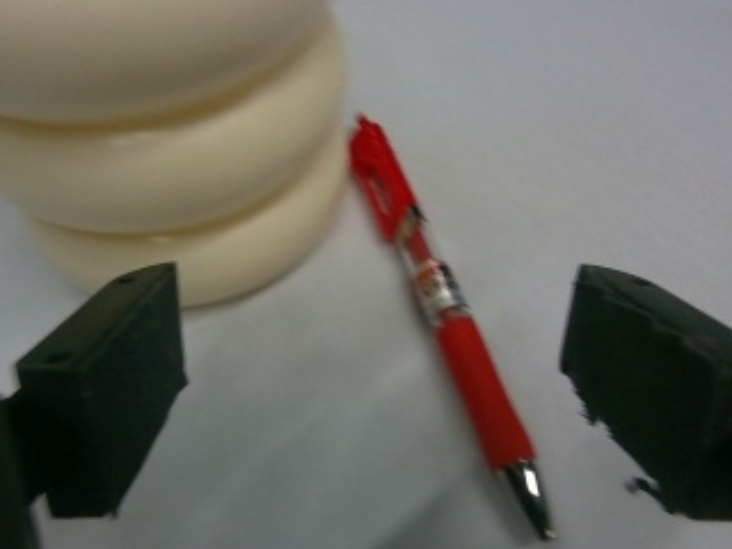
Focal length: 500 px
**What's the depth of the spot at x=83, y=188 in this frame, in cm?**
It's roughly 9.9 cm from the lens.

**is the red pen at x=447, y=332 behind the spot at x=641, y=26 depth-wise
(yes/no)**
no

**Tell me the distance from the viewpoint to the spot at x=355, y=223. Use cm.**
Around 16.8 cm.

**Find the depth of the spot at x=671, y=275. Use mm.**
Maybe 159 mm.

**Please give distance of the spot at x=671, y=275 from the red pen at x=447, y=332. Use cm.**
Best guess: 7.7 cm.

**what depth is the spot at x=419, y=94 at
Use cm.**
20.9 cm from the camera.

